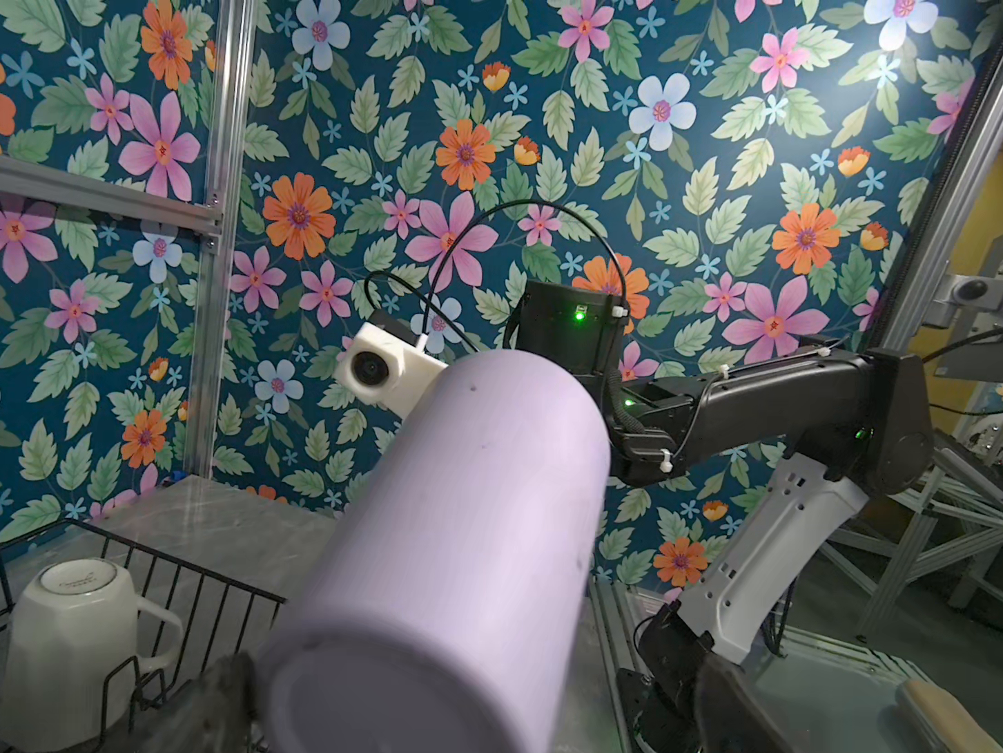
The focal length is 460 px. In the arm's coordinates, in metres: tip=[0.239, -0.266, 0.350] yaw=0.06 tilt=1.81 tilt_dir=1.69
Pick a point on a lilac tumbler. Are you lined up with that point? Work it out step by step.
Lilac tumbler: at (415, 654)
Where the gripper would land if it went straight down: (470, 687)
Offset right in the picture ≈ -0.013 m
Offset up in the picture ≈ -0.010 m, ignoring height (the point only appears above the landing spot because of the viewpoint)
Picture right, in the arm's axes = (cos(yaw), sin(yaw)) = (cos(0.06), sin(0.06)) = (0.998, 0.060)
Picture up, in the arm's axes = (-sin(yaw), cos(yaw)) = (-0.060, 0.998)
Move = offset right × picture right + offset up × picture up = -0.013 × (0.998, 0.060) + (-0.010) × (-0.060, 0.998) = (-0.012, -0.011) m
Target = tip + move = (0.239, -0.266) + (-0.012, -0.011) = (0.227, -0.277) m
Length of the move = √((-0.012)² + (-0.011)²) = 0.016 m
Lined up (within 0.02 m)? 0.016 < 0.02, so yes
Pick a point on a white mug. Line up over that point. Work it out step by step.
White mug: at (75, 611)
Where the gripper would land if it went straight down: (470, 687)
Offset right in the picture ≈ -0.250 m
Offset up in the picture ≈ 0.218 m
Picture right, in the arm's axes = (cos(yaw), sin(yaw)) = (cos(0.06), sin(0.06)) = (0.998, 0.060)
Picture up, in the arm's axes = (-sin(yaw), cos(yaw)) = (-0.060, 0.998)
Move = offset right × picture right + offset up × picture up = -0.250 × (0.998, 0.060) + 0.218 × (-0.060, 0.998) = (-0.263, 0.203) m
Target = tip + move = (0.239, -0.266) + (-0.263, 0.203) = (-0.024, -0.063) m
Length of the move = √((-0.263)² + 0.203²) = 0.332 m
Lined up before moving (within 0.02 m)? 0.332 ≥ 0.02, so no
